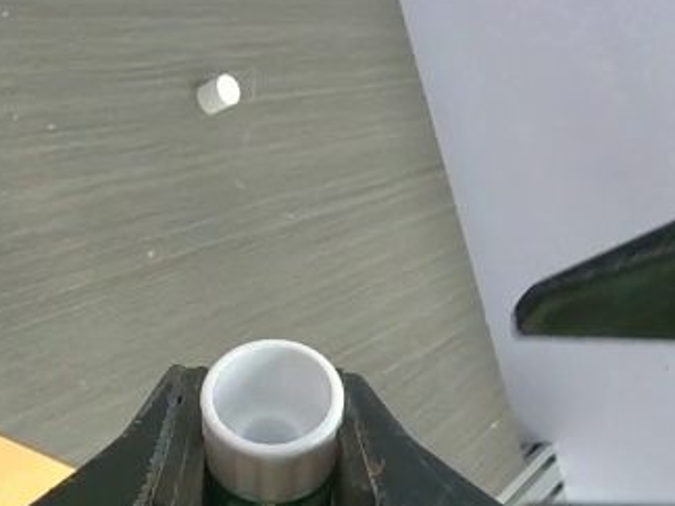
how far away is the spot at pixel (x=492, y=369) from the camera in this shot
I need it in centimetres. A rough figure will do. 77 centimetres
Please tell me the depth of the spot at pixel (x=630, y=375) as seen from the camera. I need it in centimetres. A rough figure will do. 77 centimetres
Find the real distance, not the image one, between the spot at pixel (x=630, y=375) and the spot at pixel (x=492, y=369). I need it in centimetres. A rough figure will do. 13 centimetres
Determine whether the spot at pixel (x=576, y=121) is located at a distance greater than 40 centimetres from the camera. yes
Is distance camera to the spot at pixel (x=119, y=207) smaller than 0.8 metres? yes
